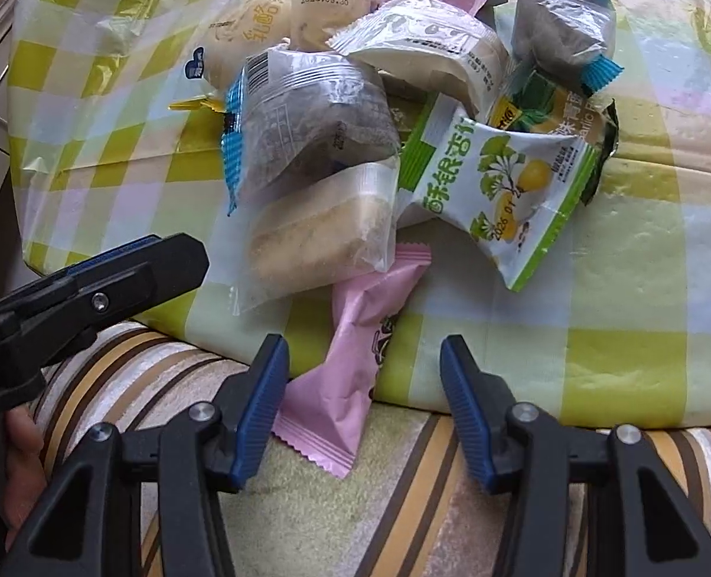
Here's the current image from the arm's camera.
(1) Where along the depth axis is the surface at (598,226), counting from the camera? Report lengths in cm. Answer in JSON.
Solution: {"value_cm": 11.9}
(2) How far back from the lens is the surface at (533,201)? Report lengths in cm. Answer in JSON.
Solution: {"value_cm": 10.9}
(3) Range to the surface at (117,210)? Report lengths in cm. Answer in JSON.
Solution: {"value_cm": 21.5}
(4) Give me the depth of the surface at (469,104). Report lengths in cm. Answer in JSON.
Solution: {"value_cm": 11.9}
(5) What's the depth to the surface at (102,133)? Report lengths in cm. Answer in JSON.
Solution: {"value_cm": 25.2}
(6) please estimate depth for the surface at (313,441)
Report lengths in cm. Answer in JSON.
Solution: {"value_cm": 10.4}
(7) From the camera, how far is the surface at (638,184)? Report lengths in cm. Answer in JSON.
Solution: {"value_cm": 11.5}
